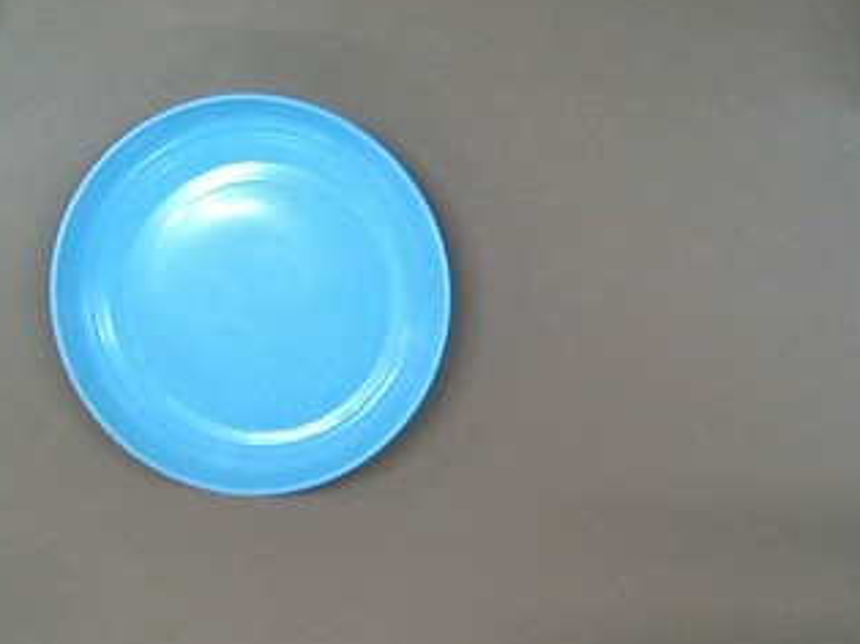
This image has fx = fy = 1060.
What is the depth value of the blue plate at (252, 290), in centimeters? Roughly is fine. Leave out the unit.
54
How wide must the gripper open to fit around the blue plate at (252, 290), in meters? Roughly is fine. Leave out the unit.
0.20
